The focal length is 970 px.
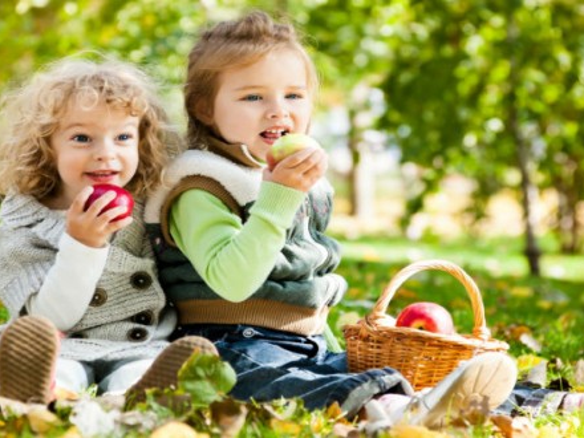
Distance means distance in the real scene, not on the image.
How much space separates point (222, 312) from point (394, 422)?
71 centimetres

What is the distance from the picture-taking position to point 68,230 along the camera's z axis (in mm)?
2575

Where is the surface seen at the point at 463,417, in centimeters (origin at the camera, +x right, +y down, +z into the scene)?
(42, 48, 234)

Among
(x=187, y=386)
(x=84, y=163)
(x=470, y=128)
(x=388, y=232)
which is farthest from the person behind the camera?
(x=388, y=232)

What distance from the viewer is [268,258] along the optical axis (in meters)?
2.55

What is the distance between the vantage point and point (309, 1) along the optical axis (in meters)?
9.74

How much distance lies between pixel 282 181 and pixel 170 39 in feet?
17.3

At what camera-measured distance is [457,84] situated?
24.8 ft

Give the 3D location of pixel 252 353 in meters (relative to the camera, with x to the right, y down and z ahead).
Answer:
(-0.11, 0.38, 2.72)

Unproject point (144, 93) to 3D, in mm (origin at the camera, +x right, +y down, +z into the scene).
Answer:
(-441, -374, 2909)

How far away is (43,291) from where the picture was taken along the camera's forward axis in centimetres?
264

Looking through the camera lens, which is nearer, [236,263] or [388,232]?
[236,263]

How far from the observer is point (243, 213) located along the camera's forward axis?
2.85m

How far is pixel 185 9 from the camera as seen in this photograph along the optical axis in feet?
26.7

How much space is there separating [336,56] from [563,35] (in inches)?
86.5

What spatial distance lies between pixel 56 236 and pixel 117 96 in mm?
434

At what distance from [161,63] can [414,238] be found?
7019mm

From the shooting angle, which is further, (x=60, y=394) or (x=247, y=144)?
(x=247, y=144)

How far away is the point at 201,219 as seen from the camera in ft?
8.86

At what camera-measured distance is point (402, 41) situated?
8231 mm

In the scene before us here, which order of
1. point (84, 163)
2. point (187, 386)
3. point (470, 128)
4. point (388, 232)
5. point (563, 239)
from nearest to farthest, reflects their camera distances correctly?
point (187, 386), point (84, 163), point (470, 128), point (563, 239), point (388, 232)

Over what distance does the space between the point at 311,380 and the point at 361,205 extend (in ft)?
53.6
